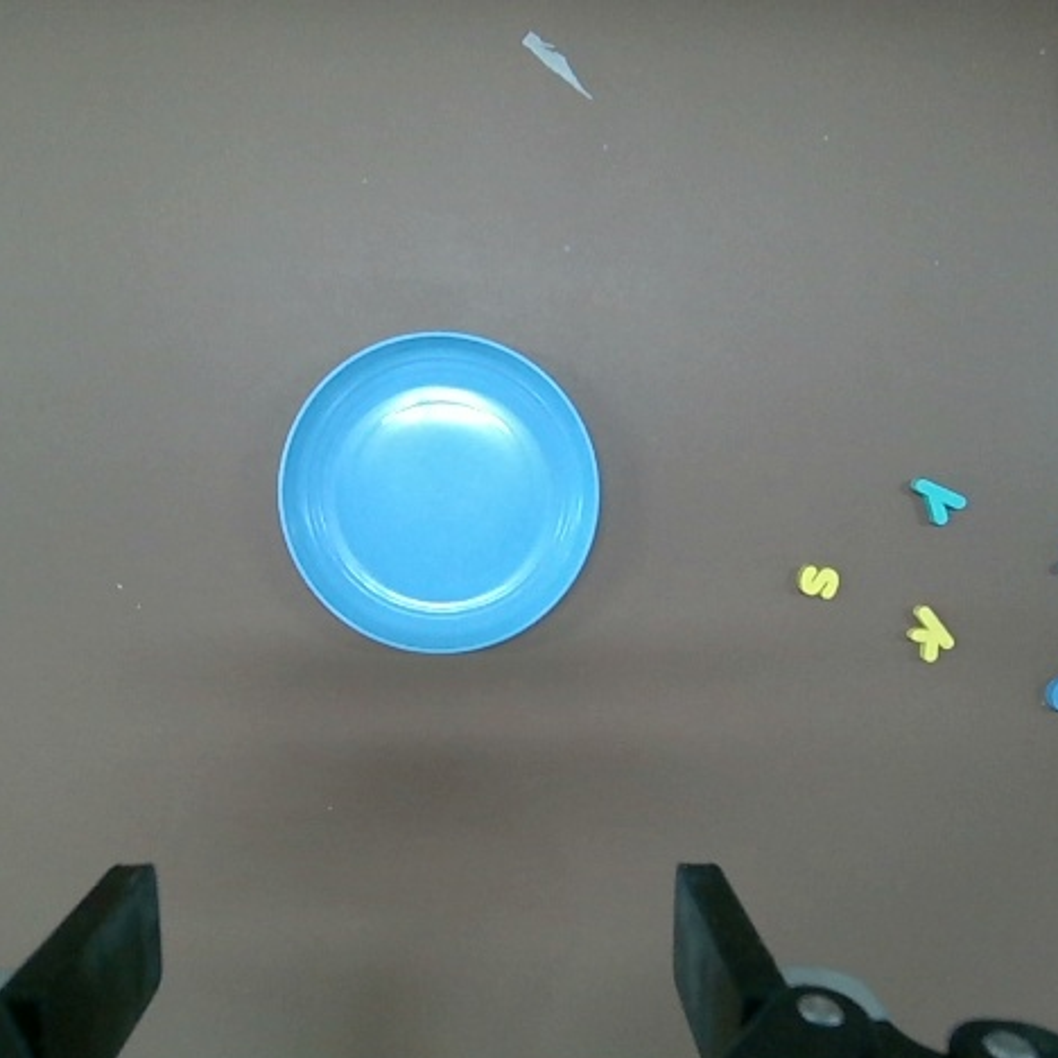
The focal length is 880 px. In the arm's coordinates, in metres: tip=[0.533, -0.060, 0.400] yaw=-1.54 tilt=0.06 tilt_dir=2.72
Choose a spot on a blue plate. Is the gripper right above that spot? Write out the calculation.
Blue plate: pixel (439, 489)
Going straight down, the gripper lands at: (476, 560)
Error right in the image: about -0.022 m
Error up in the image: about 0.046 m
Image right, in the arm's axes = (cos(yaw), sin(yaw)) = (cos(-1.54), sin(-1.54)) = (0.031, -1.000)
Image up, in the arm's axes = (-sin(yaw), cos(yaw)) = (1.000, 0.031)
Move = error right * image right + error up * image up = -0.022 * (0.031, -1.000) + 0.046 * (1.000, 0.031) = (0.045, 0.023) m
New position = tip + move = (0.533, -0.060) + (0.045, 0.023) = (0.578, -0.037) m
Distance to move = sqrt(0.045^2 + 0.023^2) = 0.051 m
Lined up (within 0.02 m)? 0.051 >= 0.02, so no
